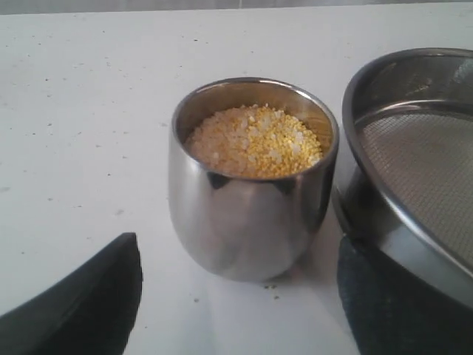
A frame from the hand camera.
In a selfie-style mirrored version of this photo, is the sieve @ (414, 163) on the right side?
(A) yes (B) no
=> (B)
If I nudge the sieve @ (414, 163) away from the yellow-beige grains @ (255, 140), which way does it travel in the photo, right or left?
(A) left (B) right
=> (B)
